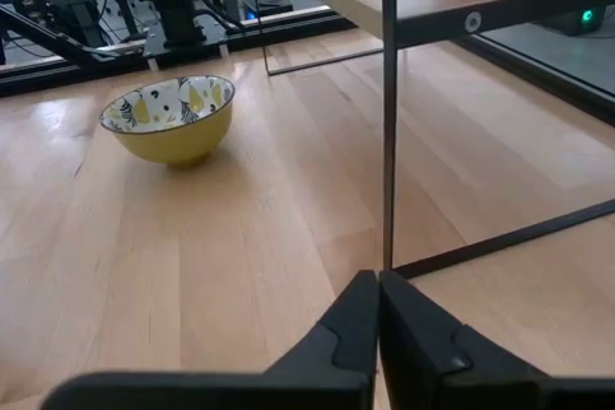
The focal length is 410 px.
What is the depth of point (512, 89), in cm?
43.8
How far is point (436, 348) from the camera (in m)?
0.066
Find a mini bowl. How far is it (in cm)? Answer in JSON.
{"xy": [173, 134], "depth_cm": 32.8}
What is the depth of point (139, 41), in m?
0.655
